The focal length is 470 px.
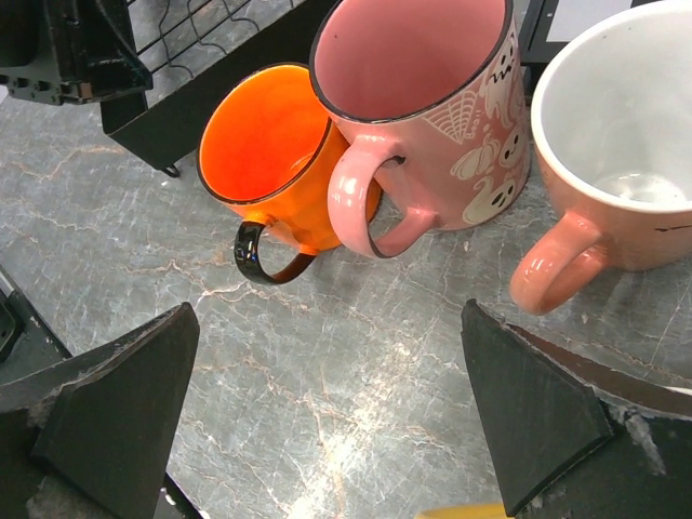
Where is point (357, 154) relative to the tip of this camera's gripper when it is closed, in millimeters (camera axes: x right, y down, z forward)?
(10, -60, 40)

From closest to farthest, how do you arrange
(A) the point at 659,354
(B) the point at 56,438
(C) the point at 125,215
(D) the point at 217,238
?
(B) the point at 56,438 → (A) the point at 659,354 → (D) the point at 217,238 → (C) the point at 125,215

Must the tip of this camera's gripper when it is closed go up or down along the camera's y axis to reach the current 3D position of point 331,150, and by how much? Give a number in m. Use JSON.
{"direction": "up", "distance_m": 0.072}

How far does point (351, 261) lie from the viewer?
0.992 ft

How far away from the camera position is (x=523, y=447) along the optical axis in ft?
0.332

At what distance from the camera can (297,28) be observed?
1.018 ft

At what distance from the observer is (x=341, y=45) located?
21.9 centimetres

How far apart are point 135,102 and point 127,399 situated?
33.5cm

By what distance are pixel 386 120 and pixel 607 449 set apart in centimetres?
13.9

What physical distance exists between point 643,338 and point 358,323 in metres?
0.147

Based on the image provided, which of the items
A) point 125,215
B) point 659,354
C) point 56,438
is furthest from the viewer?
point 125,215

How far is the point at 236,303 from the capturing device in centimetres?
32.8

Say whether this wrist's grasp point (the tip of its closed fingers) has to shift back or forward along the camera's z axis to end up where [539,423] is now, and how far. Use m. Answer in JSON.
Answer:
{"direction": "back", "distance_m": 0.055}

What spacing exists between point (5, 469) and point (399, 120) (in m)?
0.157

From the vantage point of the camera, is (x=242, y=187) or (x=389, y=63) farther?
(x=242, y=187)

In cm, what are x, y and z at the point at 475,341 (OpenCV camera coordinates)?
(3.7, 2.3, 13.5)

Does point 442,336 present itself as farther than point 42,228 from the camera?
No

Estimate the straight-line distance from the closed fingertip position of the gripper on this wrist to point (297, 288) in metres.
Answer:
0.164

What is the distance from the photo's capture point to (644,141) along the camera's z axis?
0.222 m

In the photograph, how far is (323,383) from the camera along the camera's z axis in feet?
0.923

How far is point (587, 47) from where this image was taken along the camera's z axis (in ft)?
0.580

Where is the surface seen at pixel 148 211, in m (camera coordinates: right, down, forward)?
(-0.171, -0.042, 0.400)

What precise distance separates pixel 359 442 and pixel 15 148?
0.534m

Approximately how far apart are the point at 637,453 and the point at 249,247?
203 mm

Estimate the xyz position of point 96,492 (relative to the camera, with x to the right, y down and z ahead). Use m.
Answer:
(-0.046, 0.043, 0.085)

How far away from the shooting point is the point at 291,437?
0.912ft

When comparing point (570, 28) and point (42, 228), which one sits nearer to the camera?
point (570, 28)
